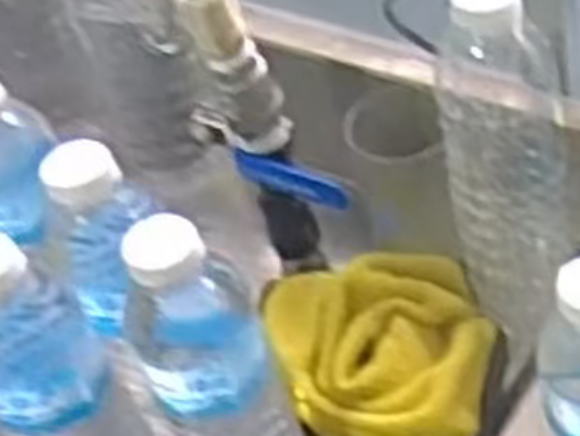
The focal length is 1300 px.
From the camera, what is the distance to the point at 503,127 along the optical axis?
603mm

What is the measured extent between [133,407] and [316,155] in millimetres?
202

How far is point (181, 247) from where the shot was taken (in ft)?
1.846

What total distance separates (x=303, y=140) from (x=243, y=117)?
9.8 centimetres

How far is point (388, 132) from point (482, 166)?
0.332 feet

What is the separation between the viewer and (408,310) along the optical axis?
703 mm

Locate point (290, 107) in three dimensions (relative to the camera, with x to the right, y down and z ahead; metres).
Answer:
(0.001, -0.064, 0.765)

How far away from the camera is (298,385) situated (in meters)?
0.679

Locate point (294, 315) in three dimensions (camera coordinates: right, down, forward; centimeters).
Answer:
(0.4, 5.2, 70.9)

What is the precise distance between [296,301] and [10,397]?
16.5 centimetres

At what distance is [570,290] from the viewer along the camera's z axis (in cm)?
55.0

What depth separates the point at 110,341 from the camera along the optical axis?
62.1cm

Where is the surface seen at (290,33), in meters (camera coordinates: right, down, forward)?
(0.000, -0.106, 0.752)

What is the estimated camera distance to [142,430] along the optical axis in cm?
66.6

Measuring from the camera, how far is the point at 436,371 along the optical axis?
2.201ft

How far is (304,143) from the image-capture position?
77.8 cm
